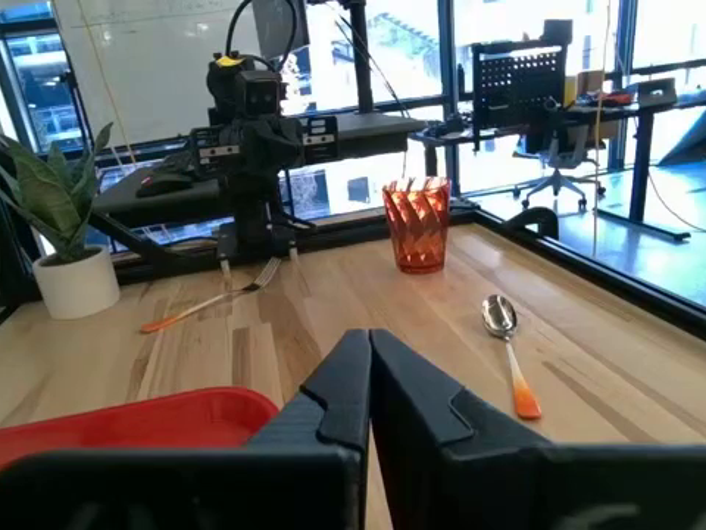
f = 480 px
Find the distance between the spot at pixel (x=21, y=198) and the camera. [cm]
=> I'd estimate 56.1 centimeters.
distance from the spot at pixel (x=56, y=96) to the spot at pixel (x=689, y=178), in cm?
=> Approximately 494.4 centimeters.
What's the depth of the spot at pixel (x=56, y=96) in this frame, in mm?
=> Looks like 3150 millimeters.
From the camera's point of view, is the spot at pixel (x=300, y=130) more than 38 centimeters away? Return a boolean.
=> true
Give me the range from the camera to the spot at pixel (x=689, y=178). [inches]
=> 161.5 inches.
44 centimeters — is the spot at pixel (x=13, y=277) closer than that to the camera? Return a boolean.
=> false
